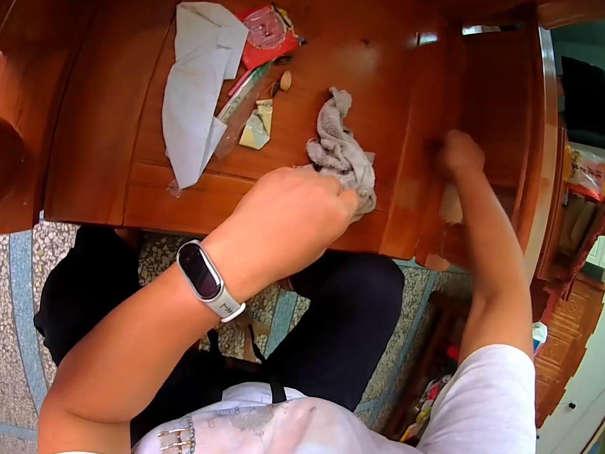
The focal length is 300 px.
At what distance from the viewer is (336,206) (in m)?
0.222

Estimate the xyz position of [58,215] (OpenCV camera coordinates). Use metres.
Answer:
(-0.256, -0.019, 0.234)

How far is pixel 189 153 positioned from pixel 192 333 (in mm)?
179

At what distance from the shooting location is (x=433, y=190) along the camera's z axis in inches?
20.24

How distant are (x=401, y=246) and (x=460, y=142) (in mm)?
212

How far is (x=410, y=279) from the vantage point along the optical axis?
3.974ft

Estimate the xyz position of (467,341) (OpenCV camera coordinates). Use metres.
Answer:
(0.169, 0.110, 0.247)

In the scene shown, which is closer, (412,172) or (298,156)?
(298,156)

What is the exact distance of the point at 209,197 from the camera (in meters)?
0.322

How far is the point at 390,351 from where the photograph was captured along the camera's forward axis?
126.6cm

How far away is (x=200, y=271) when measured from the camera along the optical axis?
18.6 centimetres

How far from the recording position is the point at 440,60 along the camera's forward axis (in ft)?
1.572

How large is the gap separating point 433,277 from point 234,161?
125.7 centimetres

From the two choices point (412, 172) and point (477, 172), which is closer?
point (477, 172)

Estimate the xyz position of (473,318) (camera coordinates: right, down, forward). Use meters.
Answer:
(0.186, 0.094, 0.269)

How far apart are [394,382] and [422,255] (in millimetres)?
1217

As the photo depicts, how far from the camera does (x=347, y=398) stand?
43.6 cm

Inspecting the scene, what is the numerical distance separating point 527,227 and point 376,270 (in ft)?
0.848

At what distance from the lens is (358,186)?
0.346 metres

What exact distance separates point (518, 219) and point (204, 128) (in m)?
0.441
